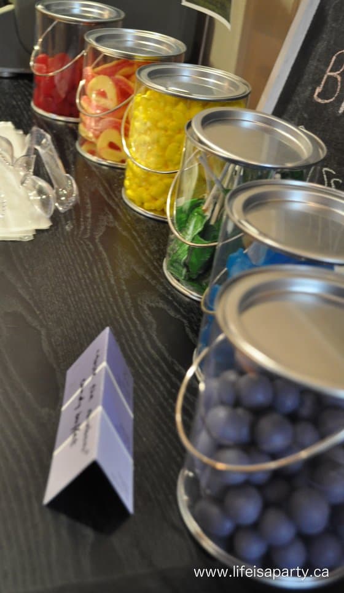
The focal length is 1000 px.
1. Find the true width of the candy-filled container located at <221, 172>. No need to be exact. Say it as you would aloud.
four inches
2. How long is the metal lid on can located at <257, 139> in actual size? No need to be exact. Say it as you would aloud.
four inches
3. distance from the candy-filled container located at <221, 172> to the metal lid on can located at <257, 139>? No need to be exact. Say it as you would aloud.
two inches
